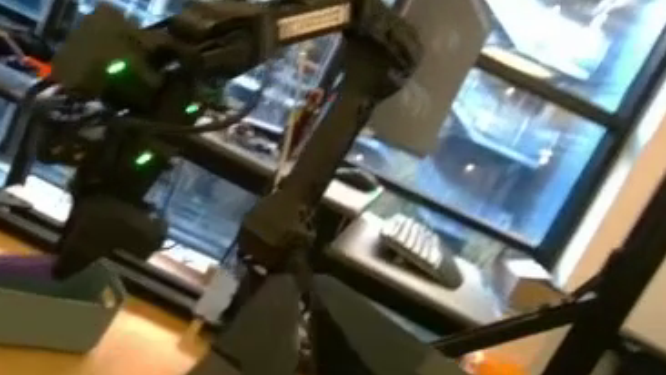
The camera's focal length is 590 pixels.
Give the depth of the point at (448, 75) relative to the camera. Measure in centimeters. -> 136.0 cm
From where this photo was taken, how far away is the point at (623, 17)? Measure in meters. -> 3.484 m
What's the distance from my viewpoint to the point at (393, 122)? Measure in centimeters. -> 121.2 cm
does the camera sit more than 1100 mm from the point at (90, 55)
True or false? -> false
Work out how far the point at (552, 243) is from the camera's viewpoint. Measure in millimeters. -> 3644 mm
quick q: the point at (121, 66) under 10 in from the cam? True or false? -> false
